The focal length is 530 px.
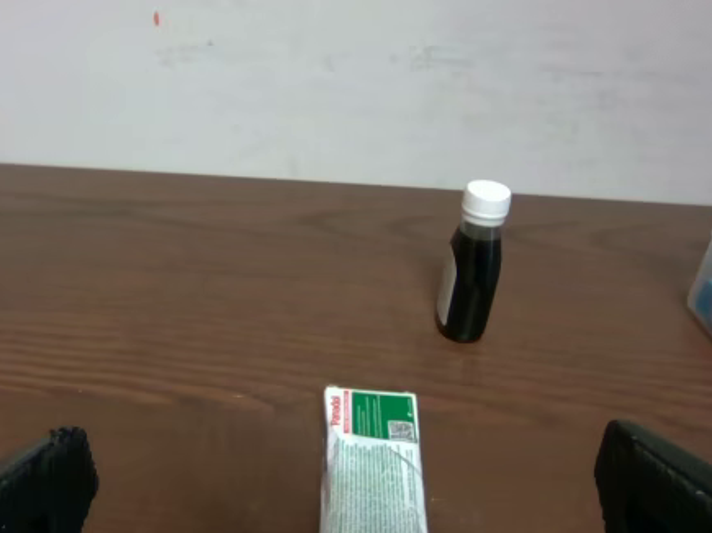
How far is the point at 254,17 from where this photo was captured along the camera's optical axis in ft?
1.748

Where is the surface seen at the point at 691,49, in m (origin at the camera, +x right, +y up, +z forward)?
(0.337, 0.219, 0.544)

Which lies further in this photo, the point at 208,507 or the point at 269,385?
the point at 269,385

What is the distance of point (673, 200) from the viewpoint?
0.631 m

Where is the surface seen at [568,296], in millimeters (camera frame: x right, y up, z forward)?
(178, -26, 454)

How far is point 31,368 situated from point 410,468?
0.251 m

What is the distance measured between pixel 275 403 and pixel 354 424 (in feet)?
0.229

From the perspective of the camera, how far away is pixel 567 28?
0.534 meters

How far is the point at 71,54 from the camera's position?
0.556m

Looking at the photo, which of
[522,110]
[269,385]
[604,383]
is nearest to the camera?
[269,385]

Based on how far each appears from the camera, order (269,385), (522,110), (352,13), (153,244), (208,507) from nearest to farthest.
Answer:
1. (208,507)
2. (269,385)
3. (153,244)
4. (352,13)
5. (522,110)

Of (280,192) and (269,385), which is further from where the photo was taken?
(280,192)

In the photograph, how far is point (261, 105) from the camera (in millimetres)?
578

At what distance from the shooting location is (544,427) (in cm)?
32.8

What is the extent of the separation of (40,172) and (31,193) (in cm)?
6.3

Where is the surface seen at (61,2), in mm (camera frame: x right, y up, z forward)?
(-305, 273, 530)

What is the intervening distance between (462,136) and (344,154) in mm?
132

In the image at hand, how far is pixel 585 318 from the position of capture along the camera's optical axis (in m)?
0.430

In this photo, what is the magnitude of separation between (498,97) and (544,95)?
0.048 m

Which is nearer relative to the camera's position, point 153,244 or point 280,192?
point 153,244

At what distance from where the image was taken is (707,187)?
623mm

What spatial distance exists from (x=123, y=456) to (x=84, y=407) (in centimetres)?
4.9

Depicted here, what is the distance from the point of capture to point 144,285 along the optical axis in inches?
16.69
